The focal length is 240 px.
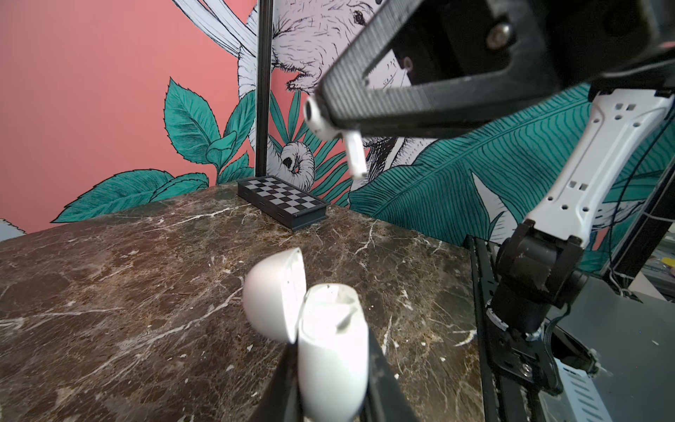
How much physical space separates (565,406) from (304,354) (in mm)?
389

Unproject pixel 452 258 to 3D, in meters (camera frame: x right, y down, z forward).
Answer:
(0.276, 0.115, 0.533)

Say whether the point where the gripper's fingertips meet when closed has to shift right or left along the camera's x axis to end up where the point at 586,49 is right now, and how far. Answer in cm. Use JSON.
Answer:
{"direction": "right", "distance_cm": 7.9}

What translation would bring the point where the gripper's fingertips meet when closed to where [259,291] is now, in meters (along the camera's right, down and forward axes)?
(-0.020, -0.027, -0.025)

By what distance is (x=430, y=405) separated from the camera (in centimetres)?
25.4

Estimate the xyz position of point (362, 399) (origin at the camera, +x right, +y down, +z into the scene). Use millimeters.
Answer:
(9, 51, 66)

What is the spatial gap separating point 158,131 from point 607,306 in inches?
40.11

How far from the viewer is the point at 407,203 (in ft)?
2.306

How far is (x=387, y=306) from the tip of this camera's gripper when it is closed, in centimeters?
31.0

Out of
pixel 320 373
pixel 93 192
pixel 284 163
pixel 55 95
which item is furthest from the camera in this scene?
pixel 284 163

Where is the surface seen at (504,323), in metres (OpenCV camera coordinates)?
(0.258, 0.166, 0.350)

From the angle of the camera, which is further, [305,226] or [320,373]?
[305,226]

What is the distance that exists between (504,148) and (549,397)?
18.56 inches

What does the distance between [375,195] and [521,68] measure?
671 millimetres

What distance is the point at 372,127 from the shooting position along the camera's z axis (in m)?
0.083

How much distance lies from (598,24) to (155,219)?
63.0cm

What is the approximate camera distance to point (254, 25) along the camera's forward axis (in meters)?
0.747

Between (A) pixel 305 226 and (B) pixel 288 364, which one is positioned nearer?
(B) pixel 288 364

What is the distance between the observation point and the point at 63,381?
226mm

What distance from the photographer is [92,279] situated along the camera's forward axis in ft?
1.113

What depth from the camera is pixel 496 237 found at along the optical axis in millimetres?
620

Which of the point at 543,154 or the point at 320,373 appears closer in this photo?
the point at 320,373

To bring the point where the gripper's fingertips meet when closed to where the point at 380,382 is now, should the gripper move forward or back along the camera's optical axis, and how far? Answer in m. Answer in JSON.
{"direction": "back", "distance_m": 0.027}

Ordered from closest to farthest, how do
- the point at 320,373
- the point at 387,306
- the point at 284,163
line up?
1. the point at 320,373
2. the point at 387,306
3. the point at 284,163

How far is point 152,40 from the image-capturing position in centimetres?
52.9

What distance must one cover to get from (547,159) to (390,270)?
0.442 meters

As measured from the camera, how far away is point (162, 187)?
627 mm
